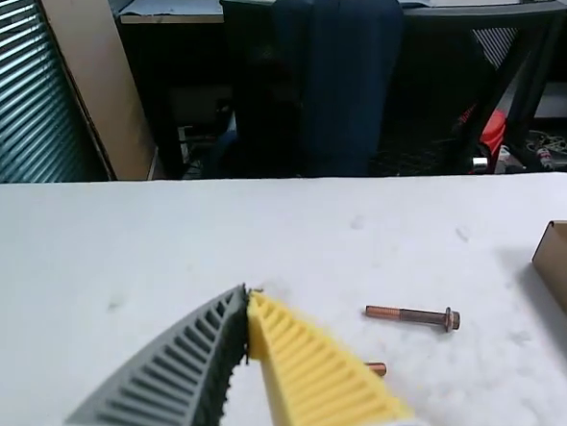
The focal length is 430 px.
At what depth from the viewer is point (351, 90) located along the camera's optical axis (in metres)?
0.523

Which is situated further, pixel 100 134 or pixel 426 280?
pixel 100 134

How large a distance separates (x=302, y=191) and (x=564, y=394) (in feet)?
0.992

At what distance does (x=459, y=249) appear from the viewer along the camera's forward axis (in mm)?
416

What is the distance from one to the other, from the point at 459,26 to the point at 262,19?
256 mm

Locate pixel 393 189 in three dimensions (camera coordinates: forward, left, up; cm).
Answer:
(49.7, -12.6, 2.6)

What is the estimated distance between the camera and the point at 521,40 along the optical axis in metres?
0.625

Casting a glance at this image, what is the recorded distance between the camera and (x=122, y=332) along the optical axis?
0.348 meters

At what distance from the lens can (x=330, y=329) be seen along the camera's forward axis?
343mm

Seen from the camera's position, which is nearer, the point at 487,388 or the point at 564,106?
the point at 487,388

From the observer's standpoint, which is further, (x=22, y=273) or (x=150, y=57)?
(x=150, y=57)

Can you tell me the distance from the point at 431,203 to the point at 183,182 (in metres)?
0.289

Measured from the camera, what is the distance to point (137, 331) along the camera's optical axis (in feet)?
1.139

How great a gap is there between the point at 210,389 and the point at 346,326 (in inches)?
10.56

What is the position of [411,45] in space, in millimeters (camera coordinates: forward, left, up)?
(575, -169, 220)

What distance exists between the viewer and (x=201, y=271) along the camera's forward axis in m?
0.401

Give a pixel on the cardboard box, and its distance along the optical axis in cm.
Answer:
[558,256], 37.3 cm

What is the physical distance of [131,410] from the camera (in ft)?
0.265
